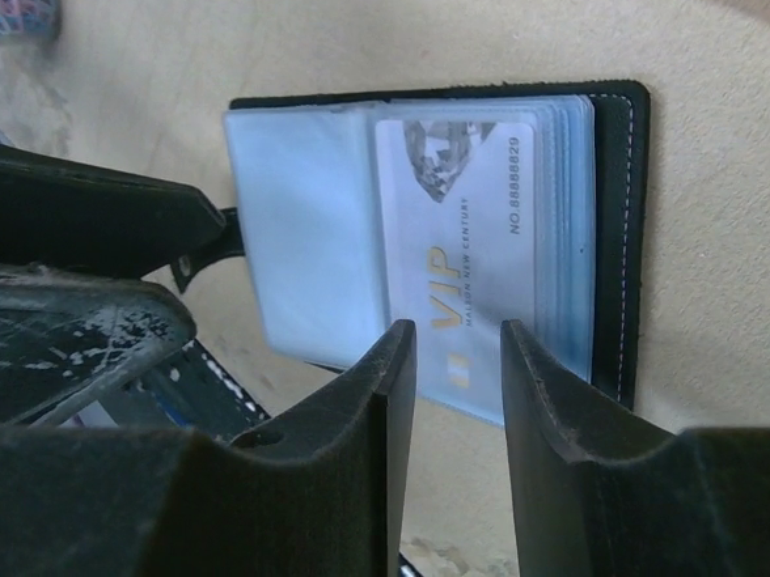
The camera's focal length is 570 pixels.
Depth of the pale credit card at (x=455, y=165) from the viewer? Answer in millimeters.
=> 155 mm
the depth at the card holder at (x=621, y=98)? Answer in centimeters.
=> 13.2 cm
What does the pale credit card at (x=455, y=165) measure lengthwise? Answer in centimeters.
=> 8.8 cm
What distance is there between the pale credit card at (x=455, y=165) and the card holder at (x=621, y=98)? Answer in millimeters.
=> 47 mm
